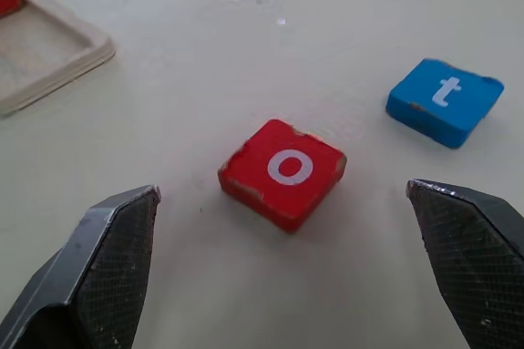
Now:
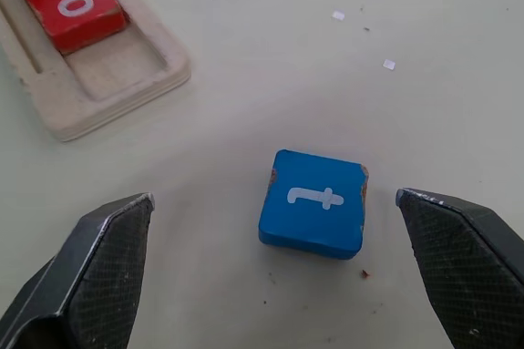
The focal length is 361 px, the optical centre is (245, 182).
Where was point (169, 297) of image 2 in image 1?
hidden
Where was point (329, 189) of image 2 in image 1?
moved
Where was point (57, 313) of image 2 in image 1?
on the gripper
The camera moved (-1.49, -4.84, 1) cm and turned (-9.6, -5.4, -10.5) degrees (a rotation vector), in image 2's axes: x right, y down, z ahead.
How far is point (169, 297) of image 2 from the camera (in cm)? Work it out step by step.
In image 1: hidden, so can't triangulate
Estimated depth ≈ 10.8 cm
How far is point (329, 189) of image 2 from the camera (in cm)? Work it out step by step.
In image 1: it moved, so can't triangulate
Estimated depth ≈ 11.0 cm
